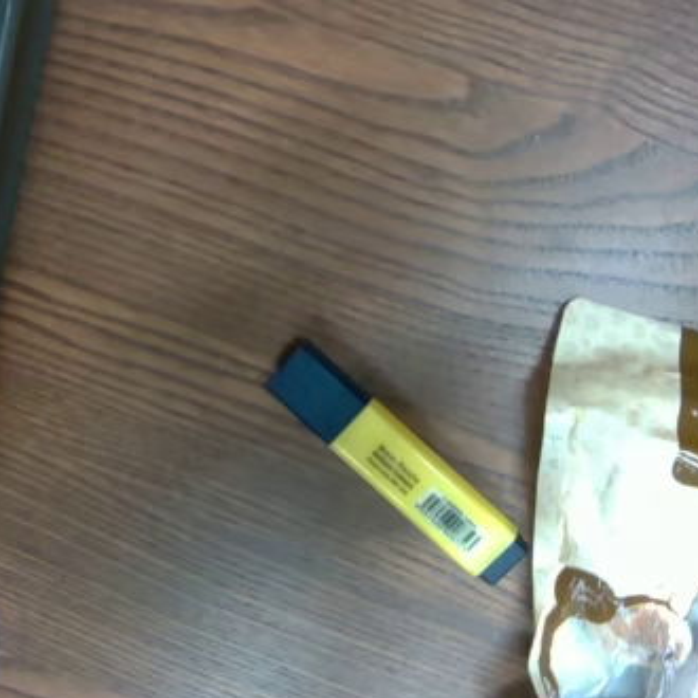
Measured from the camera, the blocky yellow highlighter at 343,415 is 25 cm away.
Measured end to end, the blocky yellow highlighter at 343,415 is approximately 11 cm.
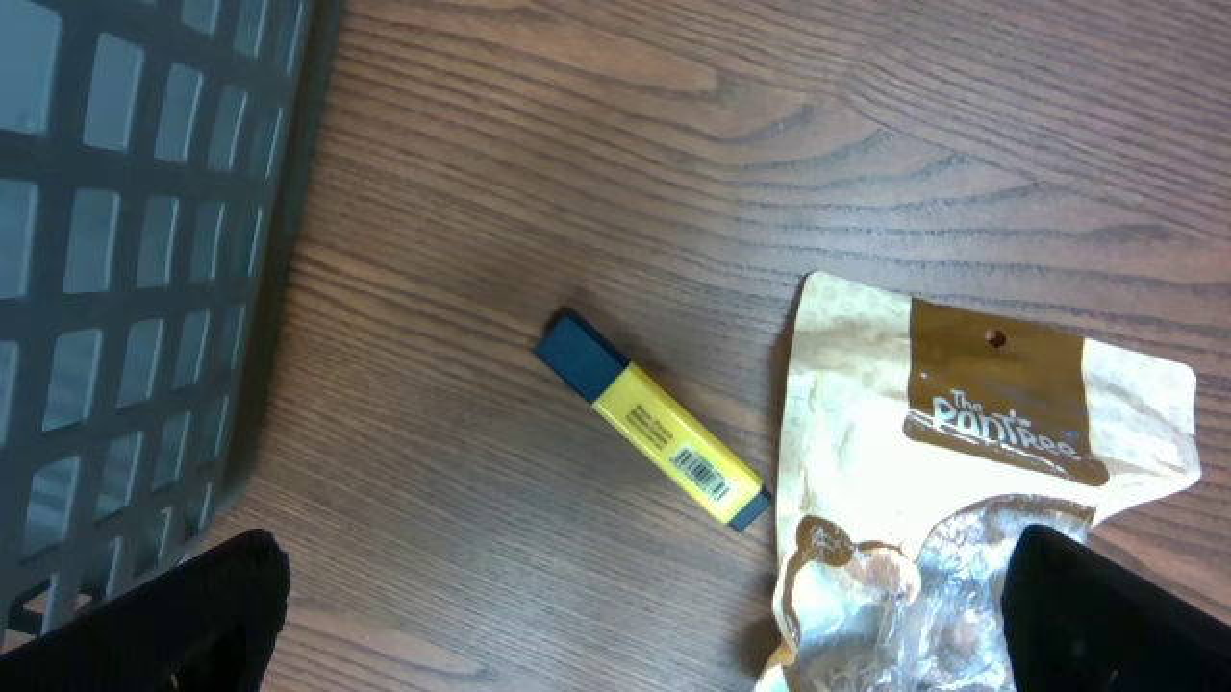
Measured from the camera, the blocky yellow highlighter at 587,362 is 25 cm away.
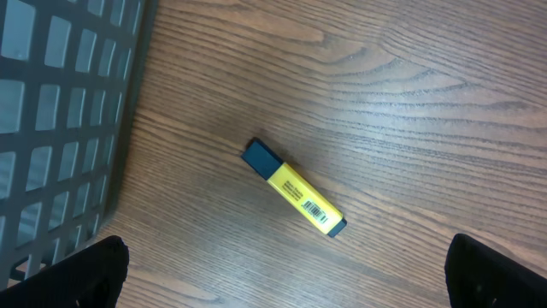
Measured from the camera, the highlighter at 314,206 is 25 cm away.
